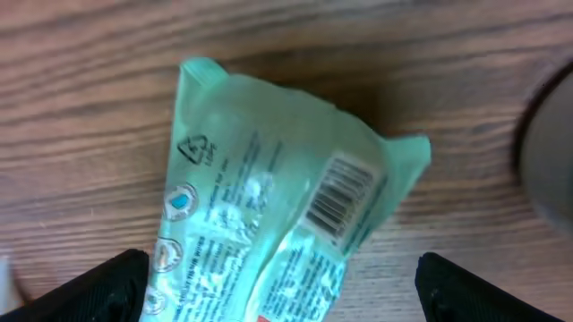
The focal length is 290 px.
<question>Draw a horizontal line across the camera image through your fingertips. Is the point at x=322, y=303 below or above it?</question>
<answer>In the camera image, the point at x=322, y=303 is below the fingertips.</answer>
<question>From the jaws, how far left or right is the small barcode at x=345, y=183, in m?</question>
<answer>For the small barcode at x=345, y=183: 0.017 m right.</answer>
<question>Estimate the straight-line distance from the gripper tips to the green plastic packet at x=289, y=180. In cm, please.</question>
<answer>It measures 3.4 cm.</answer>
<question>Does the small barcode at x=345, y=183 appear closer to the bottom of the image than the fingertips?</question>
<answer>No.</answer>
